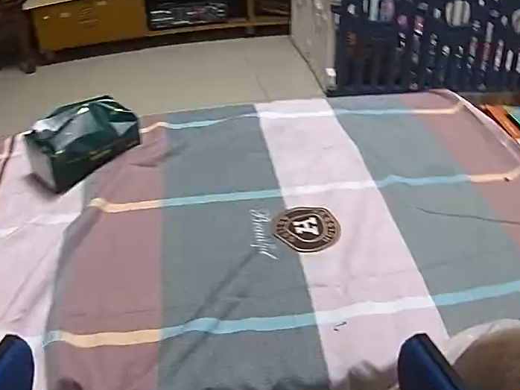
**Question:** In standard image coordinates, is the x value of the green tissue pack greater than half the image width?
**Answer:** No

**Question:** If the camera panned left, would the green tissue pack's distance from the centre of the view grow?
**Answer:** No

